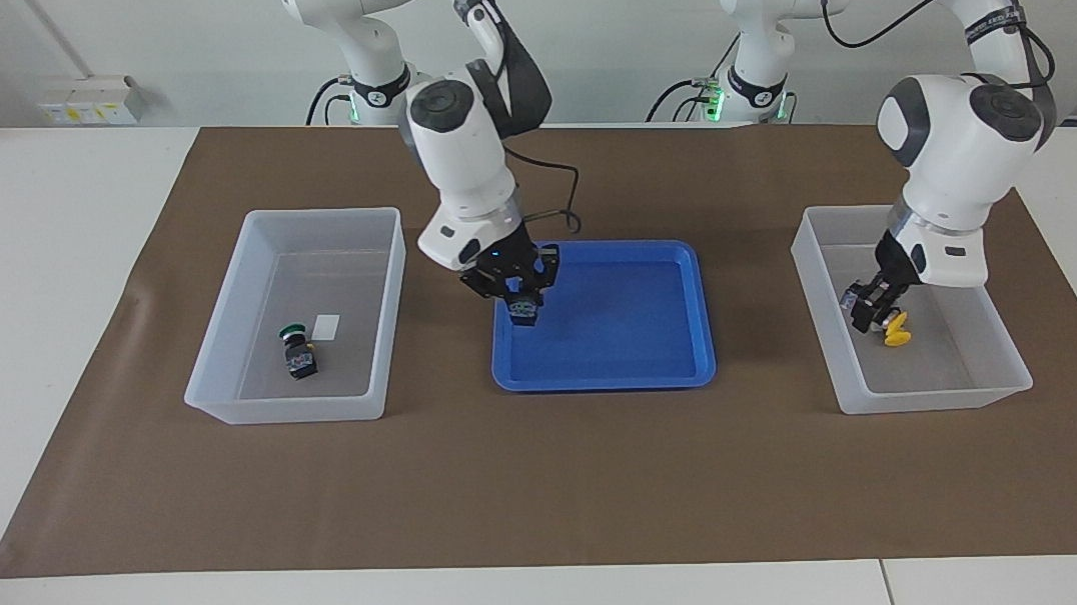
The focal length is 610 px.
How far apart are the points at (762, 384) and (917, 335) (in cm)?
27.3
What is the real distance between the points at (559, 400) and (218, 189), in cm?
74.6
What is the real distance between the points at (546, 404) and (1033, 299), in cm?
83.5
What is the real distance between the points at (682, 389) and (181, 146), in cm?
104.4
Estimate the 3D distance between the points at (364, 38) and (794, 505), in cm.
107.8
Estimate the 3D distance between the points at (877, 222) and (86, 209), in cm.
138.5
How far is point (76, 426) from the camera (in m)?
0.864
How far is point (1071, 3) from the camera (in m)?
1.798
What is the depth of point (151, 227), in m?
1.070
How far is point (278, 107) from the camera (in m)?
1.963
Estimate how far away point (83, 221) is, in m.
1.075
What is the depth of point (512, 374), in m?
0.920
